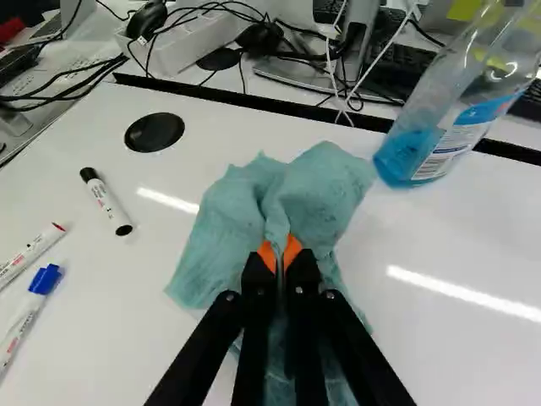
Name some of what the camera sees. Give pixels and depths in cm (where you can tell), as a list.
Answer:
- clear bottle (453, 118)
- blue-capped marker (26, 315)
- black-capped marker (106, 201): 22.6 cm
- red-tipped marker (30, 254)
- green towel (318, 194): 15.4 cm
- round black disc (155, 132): 29.8 cm

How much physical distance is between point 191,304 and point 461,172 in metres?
0.349

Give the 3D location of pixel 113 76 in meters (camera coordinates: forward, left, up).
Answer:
(0.411, 0.342, 0.280)

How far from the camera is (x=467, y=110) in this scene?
0.516ft

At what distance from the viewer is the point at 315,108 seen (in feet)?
1.045

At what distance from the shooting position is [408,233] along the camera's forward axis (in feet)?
0.717

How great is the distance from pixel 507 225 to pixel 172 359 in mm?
367

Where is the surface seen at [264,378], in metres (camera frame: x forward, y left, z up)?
(0.085, 0.006, -0.071)

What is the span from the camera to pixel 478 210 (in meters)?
0.231

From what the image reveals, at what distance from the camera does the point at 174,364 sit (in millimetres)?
88

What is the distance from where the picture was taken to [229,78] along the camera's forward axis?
358 millimetres

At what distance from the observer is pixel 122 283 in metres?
0.194

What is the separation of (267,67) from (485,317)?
449 mm

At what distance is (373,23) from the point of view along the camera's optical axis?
10.66 inches

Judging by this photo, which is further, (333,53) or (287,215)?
(333,53)

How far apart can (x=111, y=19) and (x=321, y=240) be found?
984 mm

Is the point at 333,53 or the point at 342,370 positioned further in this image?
the point at 333,53

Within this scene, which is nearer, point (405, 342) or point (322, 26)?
point (405, 342)
